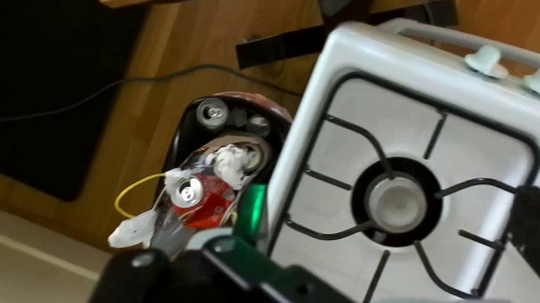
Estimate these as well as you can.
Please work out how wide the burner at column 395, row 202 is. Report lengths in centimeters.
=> 9.9 cm
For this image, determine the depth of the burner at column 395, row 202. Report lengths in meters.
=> 0.486 m
